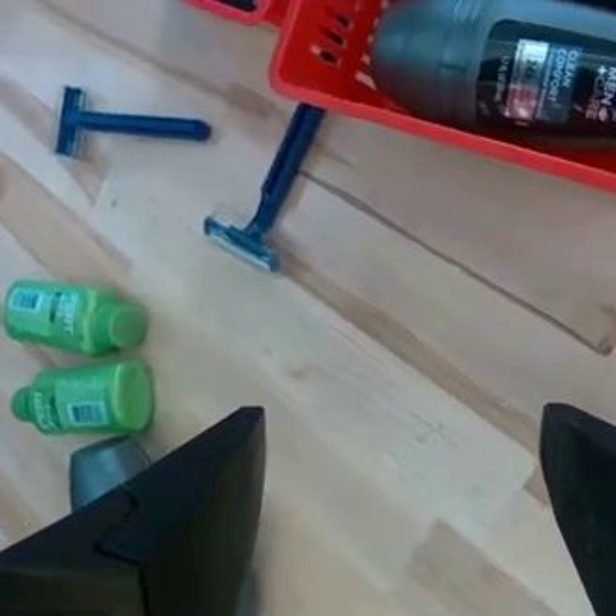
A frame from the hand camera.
With the gripper at the image centre, which of its sides is more likely to bump the grey rounded bottle seen at [545, 74], right or left?
right
Suppose the grey rounded bottle seen at [545, 74] leans over sideways onto the green bottle seen at [74, 318]. Which side of the grey rounded bottle seen at [545, 74] should be propped, left or right, camera's view?
left
Moving at the same steady speed straight from the camera, which could the gripper reach first, the grey rounded bottle seen at [545, 74] or the green bottle seen at [74, 318]?
the grey rounded bottle
If the robot collected items in top-down order as shown in the photo, which of the grey rounded bottle seen at [545, 74] or the green bottle seen at [74, 318] would be collected later?
the green bottle
